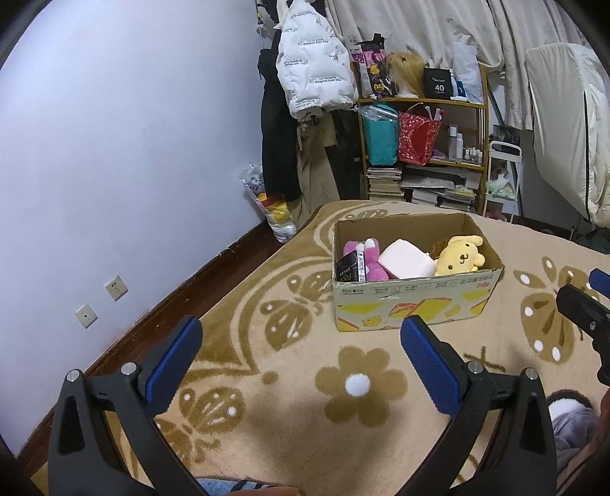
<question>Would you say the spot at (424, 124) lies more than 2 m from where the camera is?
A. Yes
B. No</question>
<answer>B. No</answer>
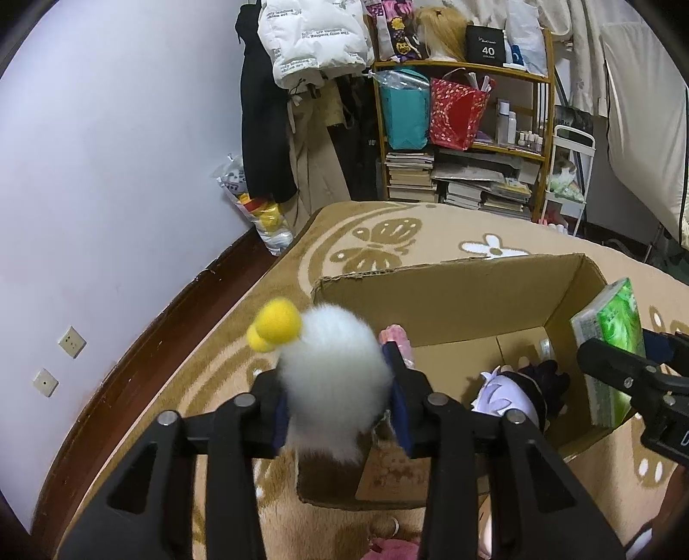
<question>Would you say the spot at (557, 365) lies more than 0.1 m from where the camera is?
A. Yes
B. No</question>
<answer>A. Yes</answer>
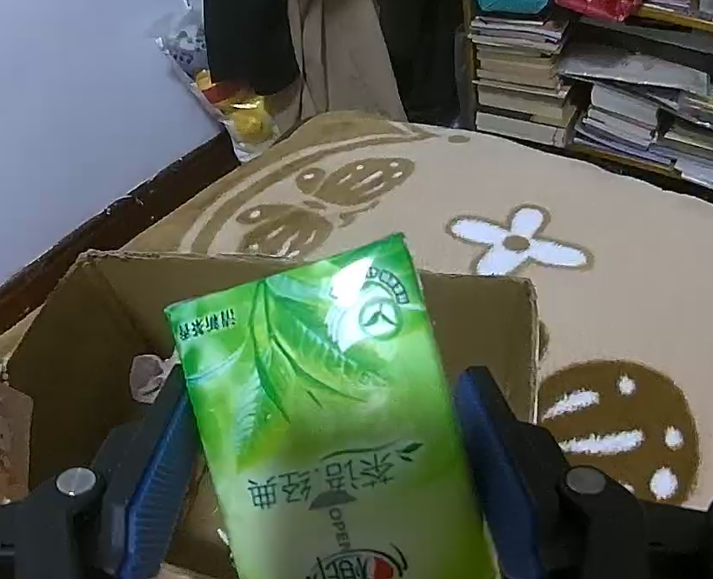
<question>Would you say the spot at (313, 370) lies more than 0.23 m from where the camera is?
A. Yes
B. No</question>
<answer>B. No</answer>
